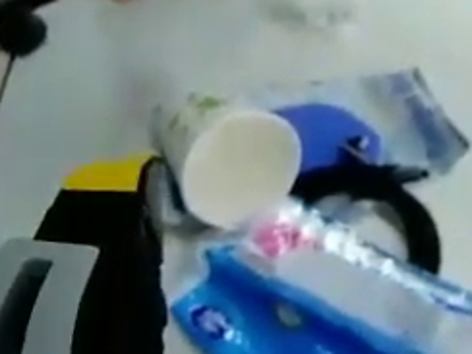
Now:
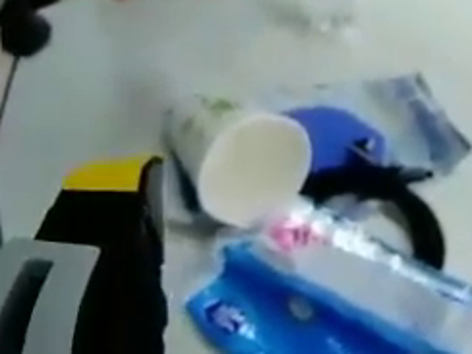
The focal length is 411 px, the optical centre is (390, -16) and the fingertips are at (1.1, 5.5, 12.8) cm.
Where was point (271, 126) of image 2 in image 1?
[259, 124]
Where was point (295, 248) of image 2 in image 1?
[282, 251]
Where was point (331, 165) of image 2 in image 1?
[323, 164]
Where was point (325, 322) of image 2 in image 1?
[314, 329]
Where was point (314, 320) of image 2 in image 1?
[302, 327]
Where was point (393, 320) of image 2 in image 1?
[383, 328]
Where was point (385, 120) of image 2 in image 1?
[381, 118]
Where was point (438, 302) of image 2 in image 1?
[430, 309]
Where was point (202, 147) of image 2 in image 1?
[185, 146]
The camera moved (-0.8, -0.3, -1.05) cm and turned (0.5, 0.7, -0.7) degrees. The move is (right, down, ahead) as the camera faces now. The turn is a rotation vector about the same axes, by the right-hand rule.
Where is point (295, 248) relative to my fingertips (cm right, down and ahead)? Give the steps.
Same point in image 1: (282, 251)
Lens distortion: too large to triangulate
Estimated depth ≈ 15.1 cm
Right of the camera ≈ -4.2 cm
Down from the camera ≈ 11.7 cm
Offset = (right, down, depth) - fingertips = (-4.2, 11.7, 15.1) - (1.1, 5.5, 12.8) = (-5.3, 6.2, 2.3) cm
Between the fingers? no
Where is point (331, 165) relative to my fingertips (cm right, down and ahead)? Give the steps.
Same point in image 1: (323, 164)
Lens distortion: large, but it mostly cancels out here
Without the rotation = (323, 164) rotated by (-0.5, -0.7, 0.7) degrees = (315, 168)
Shift in x = 315 - 331 = -16 px
Pixels from centre = 315 - 390 = -75 px
Depth = (focal length · move right - pixels from centre · move ahead) / shift = (411 · (-0.8) - (-75) · (-1.05)) / (-16) = (-328.8 - 78.75) / (-16) = -407.55 / (-16) = 25.5 cm
Right of the camera ≈ -4.0 cm
Down from the camera ≈ 12.1 cm
Offset = (right, down, depth) - fingertips = (-4.0, 12.1, 25.5) - (1.1, 5.5, 12.8) = (-5.1, 6.6, 12.7) cm
Between the fingers? no
